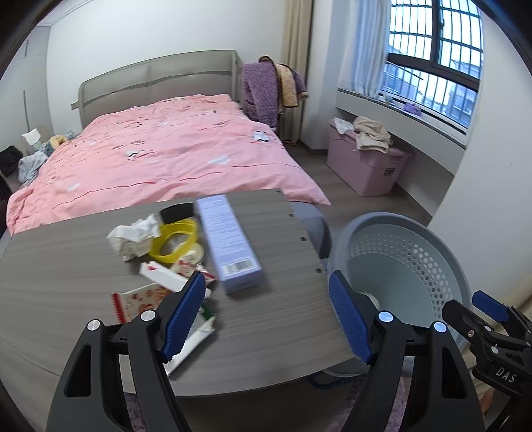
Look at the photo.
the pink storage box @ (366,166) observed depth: 136.7 centimetres
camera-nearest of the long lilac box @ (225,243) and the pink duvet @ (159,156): the long lilac box
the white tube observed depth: 16.8 centimetres
